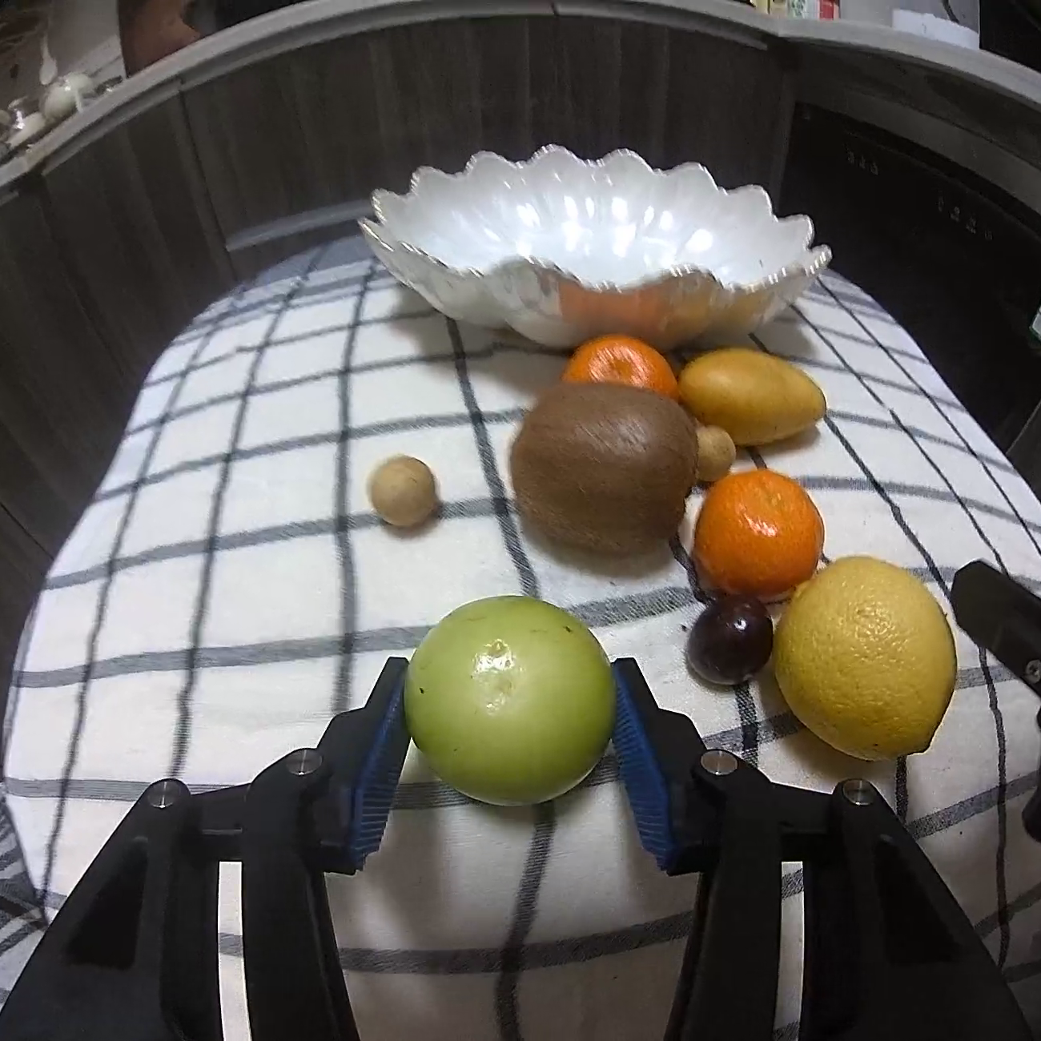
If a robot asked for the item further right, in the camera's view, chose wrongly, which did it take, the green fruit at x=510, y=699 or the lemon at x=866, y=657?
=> The green fruit.
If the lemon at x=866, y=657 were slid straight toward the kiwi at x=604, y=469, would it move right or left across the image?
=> Left.
